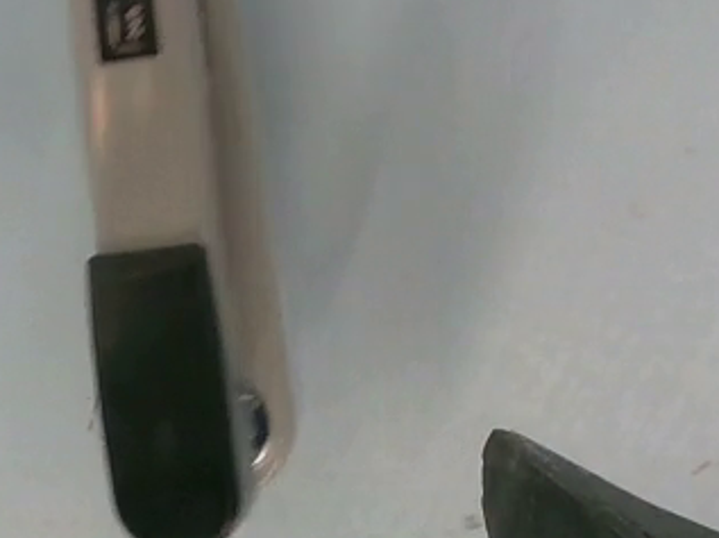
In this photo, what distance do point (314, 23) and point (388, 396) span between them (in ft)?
0.308

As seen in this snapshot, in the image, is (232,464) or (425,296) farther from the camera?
(425,296)

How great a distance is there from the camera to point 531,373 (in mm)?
228

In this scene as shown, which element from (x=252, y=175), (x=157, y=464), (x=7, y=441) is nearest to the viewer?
(x=157, y=464)

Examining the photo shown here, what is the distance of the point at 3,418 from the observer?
0.235 m

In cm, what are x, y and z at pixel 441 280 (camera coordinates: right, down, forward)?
(1.9, 0.3, 22.6)

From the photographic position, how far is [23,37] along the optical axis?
220 millimetres

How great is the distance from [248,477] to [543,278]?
0.088 metres

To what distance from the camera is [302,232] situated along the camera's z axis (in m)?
0.225

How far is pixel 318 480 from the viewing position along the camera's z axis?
0.235 metres

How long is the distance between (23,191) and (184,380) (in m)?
0.087

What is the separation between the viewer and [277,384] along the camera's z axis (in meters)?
0.227

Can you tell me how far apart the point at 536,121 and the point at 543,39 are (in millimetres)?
18

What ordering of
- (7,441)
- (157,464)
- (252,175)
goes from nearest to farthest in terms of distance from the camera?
(157,464) < (252,175) < (7,441)

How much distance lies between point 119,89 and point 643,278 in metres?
0.131

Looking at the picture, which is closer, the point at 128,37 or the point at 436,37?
the point at 128,37

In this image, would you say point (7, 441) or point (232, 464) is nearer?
point (232, 464)

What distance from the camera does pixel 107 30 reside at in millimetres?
179

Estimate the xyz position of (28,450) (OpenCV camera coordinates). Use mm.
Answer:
(-93, 50, 236)

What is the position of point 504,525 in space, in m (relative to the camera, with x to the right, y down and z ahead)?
(0.022, 0.040, 0.140)

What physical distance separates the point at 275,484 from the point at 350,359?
1.59 inches

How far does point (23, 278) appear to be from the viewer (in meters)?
0.229

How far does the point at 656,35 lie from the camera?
0.216 meters
